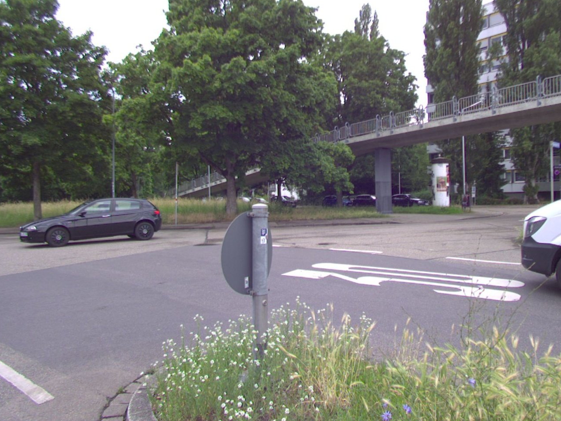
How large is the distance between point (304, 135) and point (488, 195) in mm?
33540

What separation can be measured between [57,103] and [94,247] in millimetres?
12208

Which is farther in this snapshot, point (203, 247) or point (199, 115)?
point (199, 115)

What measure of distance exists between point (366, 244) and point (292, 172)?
12055 millimetres

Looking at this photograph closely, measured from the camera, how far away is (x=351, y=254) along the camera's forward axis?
10.3 m

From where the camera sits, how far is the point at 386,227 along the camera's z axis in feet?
63.7

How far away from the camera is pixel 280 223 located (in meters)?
23.5

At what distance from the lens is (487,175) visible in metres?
49.5

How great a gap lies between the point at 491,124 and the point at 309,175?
33.2 ft

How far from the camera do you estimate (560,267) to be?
5687 millimetres

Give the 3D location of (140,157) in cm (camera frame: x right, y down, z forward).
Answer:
(-1585, -591, 5065)

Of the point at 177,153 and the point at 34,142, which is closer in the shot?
the point at 34,142

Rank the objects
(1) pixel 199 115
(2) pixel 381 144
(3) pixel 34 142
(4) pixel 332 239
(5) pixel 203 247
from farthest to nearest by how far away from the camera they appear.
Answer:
(2) pixel 381 144
(3) pixel 34 142
(1) pixel 199 115
(4) pixel 332 239
(5) pixel 203 247

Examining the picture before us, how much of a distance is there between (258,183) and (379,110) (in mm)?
14044

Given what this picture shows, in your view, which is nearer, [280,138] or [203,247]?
[203,247]

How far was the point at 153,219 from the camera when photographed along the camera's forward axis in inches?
597

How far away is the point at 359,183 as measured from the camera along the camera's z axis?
57.0 meters

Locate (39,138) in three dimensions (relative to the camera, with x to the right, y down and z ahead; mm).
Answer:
(-11853, -3446, 22289)

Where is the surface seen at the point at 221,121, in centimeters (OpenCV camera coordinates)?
(-271, -407, 2058)

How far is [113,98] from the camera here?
2429cm

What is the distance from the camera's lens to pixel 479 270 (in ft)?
25.6

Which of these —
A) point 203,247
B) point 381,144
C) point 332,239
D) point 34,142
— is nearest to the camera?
point 203,247

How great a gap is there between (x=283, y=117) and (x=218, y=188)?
2731 centimetres
